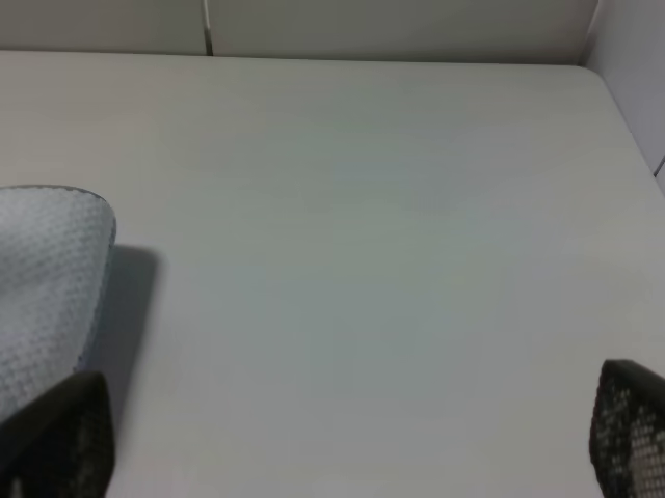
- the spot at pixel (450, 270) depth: 48.4 cm
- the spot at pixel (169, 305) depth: 45.0 cm
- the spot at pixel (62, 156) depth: 54.9 cm
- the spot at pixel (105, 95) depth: 61.0 cm
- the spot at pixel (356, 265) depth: 48.3 cm
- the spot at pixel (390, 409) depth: 40.4 cm
